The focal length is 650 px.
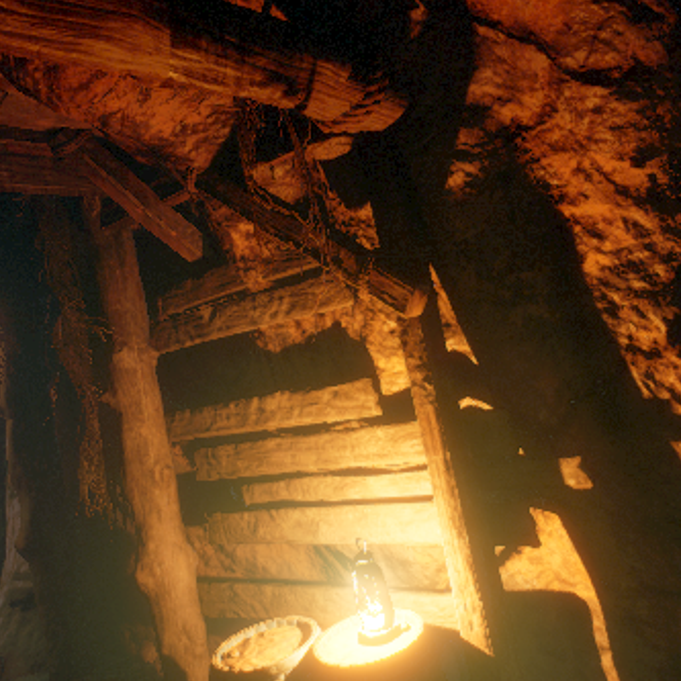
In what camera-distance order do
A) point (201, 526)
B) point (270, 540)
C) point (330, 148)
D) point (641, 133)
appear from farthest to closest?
point (201, 526) > point (270, 540) > point (330, 148) > point (641, 133)

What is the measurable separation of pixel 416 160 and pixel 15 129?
2.57m

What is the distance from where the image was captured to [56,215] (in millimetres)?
5294

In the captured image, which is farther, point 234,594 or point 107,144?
point 234,594

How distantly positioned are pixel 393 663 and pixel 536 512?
135cm

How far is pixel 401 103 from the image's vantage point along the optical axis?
3.22 meters

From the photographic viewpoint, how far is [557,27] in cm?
282

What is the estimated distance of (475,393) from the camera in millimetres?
4015

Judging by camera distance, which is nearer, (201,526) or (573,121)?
(573,121)

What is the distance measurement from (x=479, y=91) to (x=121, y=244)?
10.2ft

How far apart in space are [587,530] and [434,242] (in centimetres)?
186

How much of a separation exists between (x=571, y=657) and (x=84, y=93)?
4.49 metres

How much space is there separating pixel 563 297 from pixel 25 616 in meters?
6.33

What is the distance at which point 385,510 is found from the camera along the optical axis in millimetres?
4183

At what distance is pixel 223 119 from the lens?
12.9ft

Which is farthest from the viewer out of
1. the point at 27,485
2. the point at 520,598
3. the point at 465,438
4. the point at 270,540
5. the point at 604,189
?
the point at 27,485

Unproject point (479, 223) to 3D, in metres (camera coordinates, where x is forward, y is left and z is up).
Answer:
(3.51, -0.77, 0.65)

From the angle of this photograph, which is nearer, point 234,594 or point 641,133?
point 641,133

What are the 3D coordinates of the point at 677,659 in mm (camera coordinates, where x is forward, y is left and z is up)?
(3737, -1866, -1730)

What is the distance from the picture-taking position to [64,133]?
4.18m

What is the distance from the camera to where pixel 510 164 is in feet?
11.3

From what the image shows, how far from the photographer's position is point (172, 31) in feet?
7.01

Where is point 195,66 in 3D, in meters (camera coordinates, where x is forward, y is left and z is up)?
(2.29, 0.52, 1.00)
